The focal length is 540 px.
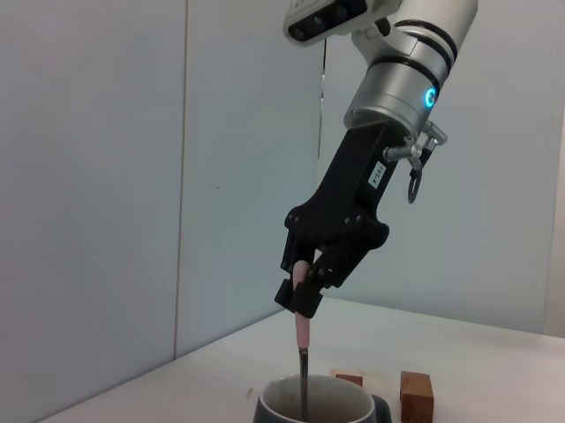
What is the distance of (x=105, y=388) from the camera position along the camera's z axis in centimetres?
56.9

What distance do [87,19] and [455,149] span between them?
0.640 meters

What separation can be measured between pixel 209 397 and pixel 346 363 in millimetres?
195

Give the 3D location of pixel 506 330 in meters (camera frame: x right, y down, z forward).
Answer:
(0.361, 0.185, 0.853)

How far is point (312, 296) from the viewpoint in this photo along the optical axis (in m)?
0.388

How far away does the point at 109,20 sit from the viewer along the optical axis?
54.0 cm

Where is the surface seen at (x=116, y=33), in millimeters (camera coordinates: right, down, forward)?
(-162, -184, 551)

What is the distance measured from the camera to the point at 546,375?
66.9cm

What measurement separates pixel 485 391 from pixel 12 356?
0.492m

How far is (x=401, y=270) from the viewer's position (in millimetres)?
970

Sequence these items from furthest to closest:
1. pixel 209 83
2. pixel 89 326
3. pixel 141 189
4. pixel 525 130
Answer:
pixel 525 130 > pixel 209 83 > pixel 141 189 > pixel 89 326

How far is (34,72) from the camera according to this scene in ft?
1.544

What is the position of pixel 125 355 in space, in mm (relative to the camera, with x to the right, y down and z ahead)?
(-165, 156, 592)

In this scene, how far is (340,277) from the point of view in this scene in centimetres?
38.2

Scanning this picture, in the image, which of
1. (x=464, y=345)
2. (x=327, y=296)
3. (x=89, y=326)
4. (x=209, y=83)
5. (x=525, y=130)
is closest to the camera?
(x=89, y=326)

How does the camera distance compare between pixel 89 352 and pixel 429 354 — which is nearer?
pixel 89 352

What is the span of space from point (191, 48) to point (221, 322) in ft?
1.209

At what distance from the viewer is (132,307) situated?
59.7 cm

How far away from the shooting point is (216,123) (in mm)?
718

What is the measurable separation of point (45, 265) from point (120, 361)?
0.152m

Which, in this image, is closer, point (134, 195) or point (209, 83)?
point (134, 195)

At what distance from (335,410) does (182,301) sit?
1.086 feet

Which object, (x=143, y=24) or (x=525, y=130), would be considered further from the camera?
(x=525, y=130)
